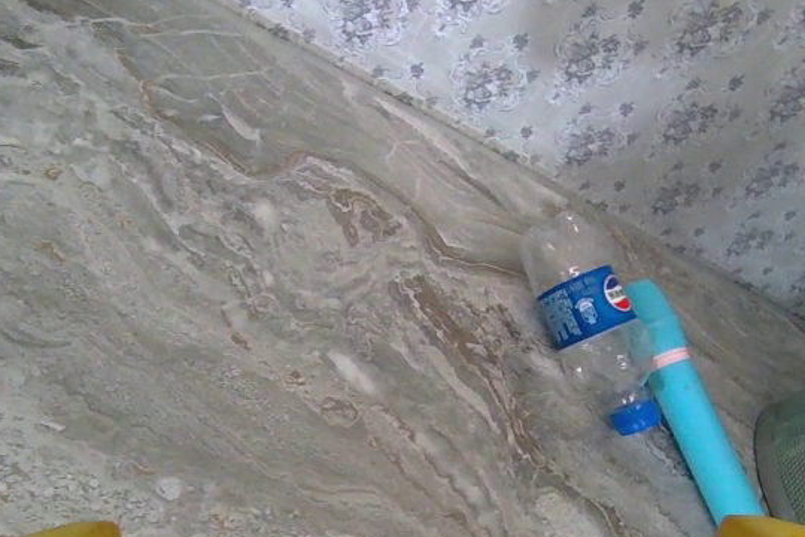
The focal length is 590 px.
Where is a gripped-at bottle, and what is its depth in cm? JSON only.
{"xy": [603, 342], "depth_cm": 38.6}
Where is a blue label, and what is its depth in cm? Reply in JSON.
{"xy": [586, 305], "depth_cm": 38.7}
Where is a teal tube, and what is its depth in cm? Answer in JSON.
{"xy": [708, 454], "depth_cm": 41.6}
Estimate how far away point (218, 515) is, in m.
0.256
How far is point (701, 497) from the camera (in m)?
0.428
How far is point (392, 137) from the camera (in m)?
0.452
